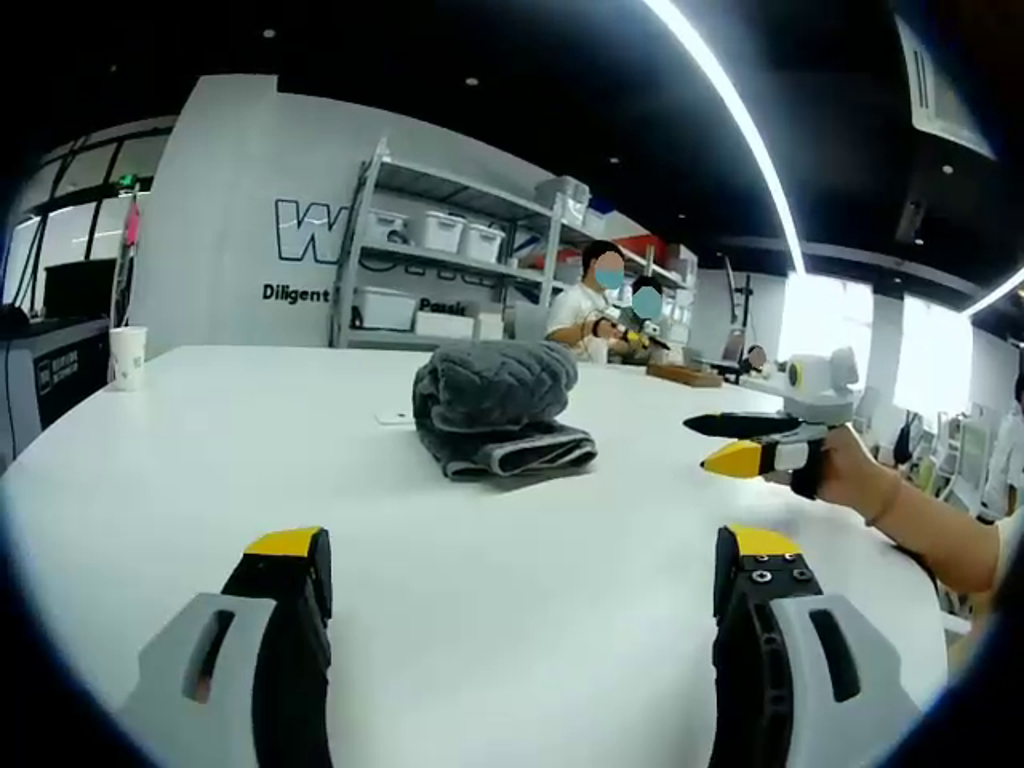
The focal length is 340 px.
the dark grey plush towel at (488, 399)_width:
141 mm
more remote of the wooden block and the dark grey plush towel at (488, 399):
the wooden block
